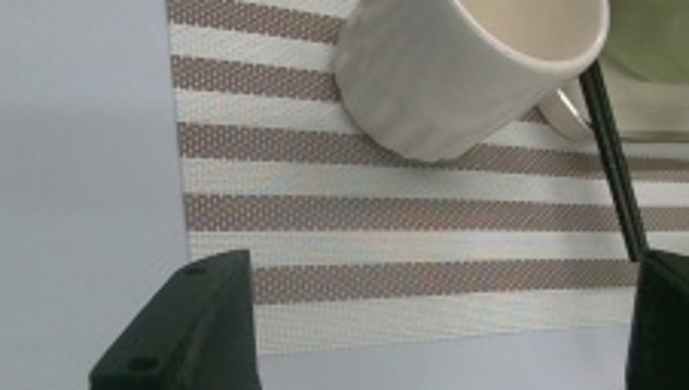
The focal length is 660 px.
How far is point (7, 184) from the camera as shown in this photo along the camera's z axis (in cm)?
17.7

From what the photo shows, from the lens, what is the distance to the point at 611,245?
0.257 m

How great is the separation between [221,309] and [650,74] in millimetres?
245

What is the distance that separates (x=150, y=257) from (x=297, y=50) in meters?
0.088

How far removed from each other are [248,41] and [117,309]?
0.097 m

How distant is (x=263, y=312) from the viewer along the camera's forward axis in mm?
191

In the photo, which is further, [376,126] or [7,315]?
[376,126]

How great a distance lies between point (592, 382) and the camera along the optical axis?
23.0 centimetres

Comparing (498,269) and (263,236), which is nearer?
(263,236)

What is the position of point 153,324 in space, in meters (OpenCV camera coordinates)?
(-0.023, 0.016, 0.080)

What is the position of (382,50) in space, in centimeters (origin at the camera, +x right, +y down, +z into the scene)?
(1.1, -4.2, 19.7)

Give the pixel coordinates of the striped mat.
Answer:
(403, 202)

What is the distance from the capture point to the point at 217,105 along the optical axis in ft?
0.688

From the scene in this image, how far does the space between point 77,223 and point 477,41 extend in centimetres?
11.5

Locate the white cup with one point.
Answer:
(471,19)

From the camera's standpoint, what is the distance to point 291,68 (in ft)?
0.740

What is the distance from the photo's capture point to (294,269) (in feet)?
0.655

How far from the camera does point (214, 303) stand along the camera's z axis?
0.085 m

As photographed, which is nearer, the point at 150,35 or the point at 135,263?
the point at 135,263
